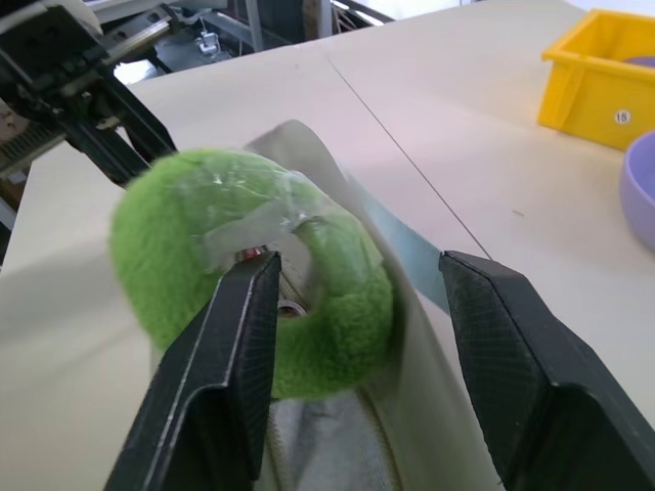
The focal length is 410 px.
Tell me the distance from the viewpoint to the green plush keychain near (347,274). Answer in mm.
106
Which is the far one, the point at (291,352) or the point at (265,420)?
point at (291,352)
What's the distance to the point at (473,212) from the camera position (mm)?
339
In this image, which is closer: the point at (208,216) or the point at (40,91)?
point at (208,216)
